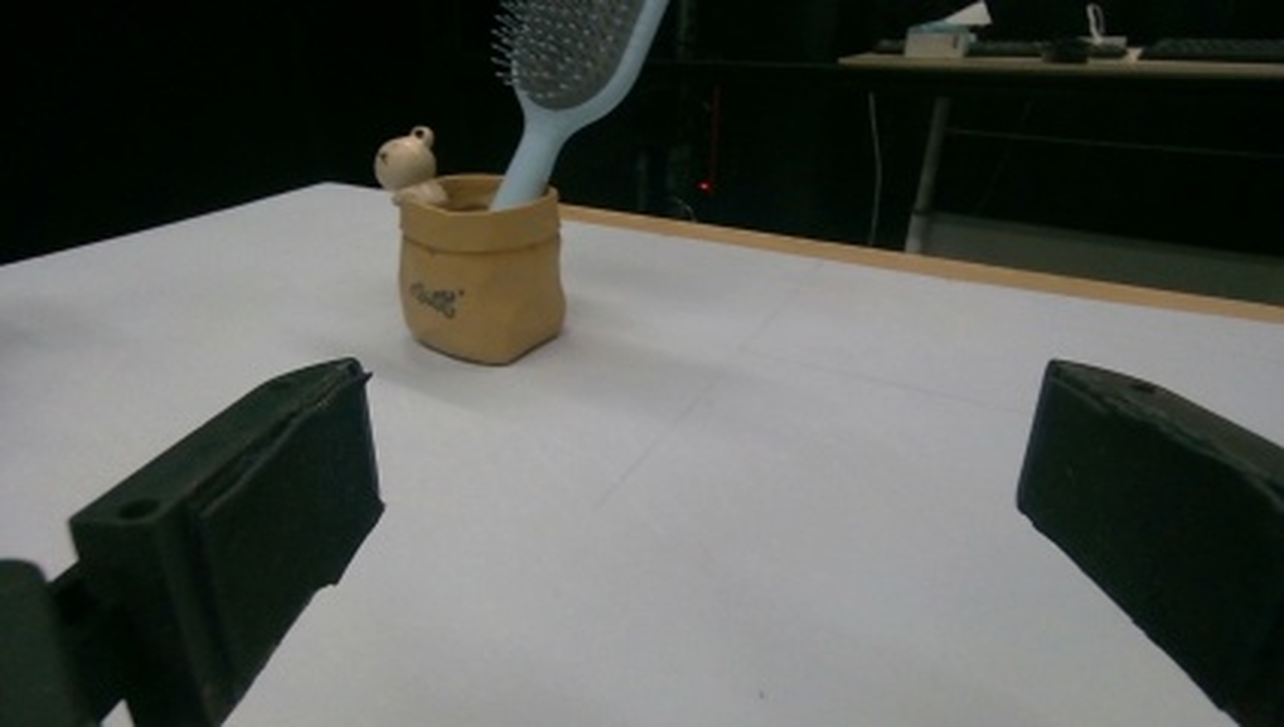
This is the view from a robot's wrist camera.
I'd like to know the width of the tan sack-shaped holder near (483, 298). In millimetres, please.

Approximately 77 millimetres.

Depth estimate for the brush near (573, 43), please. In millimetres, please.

Approximately 306 millimetres.

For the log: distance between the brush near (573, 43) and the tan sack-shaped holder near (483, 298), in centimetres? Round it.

Approximately 13 centimetres.

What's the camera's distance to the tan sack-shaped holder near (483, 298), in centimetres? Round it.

Approximately 31 centimetres.

